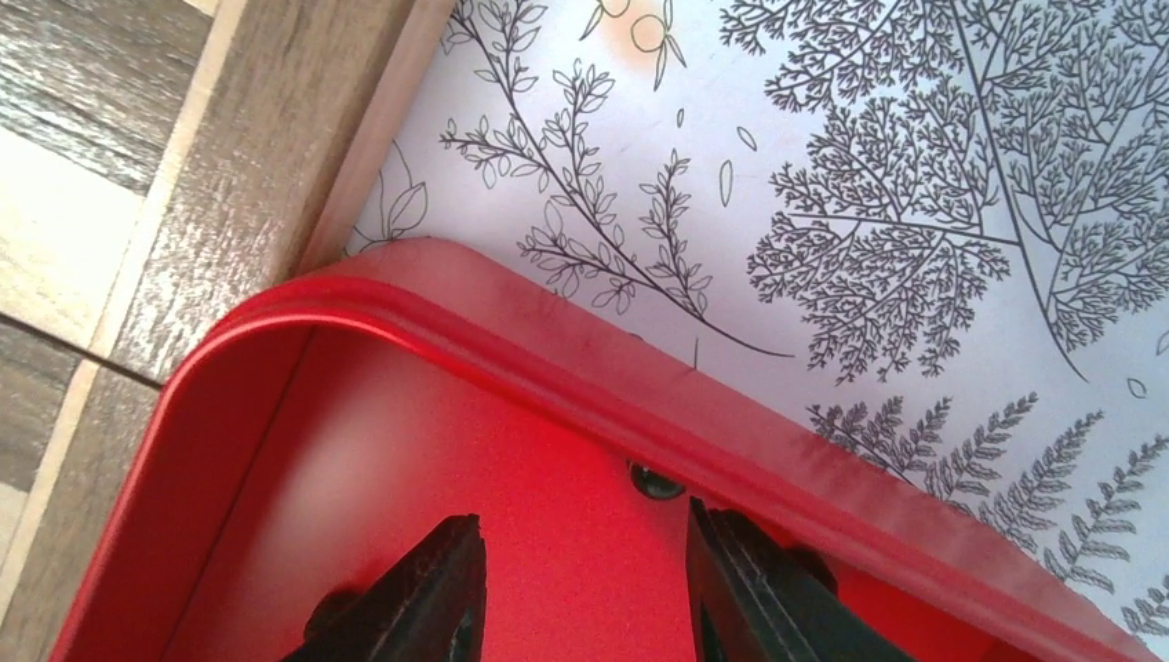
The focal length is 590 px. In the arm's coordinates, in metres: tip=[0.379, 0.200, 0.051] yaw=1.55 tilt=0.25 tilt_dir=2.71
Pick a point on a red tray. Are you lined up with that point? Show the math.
Red tray: pixel (407, 393)
Spot straight below the gripper: (583, 452)
Offset right in the image ≈ -0.037 m
Offset up in the image ≈ 0.015 m
Image right, in the arm's axes = (cos(yaw), sin(yaw)) = (cos(1.55), sin(1.55)) = (0.021, 1.000)
Image up, in the arm's axes = (-sin(yaw), cos(yaw)) = (-1.000, 0.021)
Move = offset right * image right + offset up * image up = -0.037 * (0.021, 1.000) + 0.015 * (-1.000, 0.021) = (-0.016, -0.037) m
Goal = tip + move = (0.379, 0.200) + (-0.016, -0.037) = (0.363, 0.163) m
Distance to move = sqrt((-0.016)^2 + (-0.037)^2) = 0.040 m
Lined up (within 0.02 m)? 0.040 >= 0.02, so no
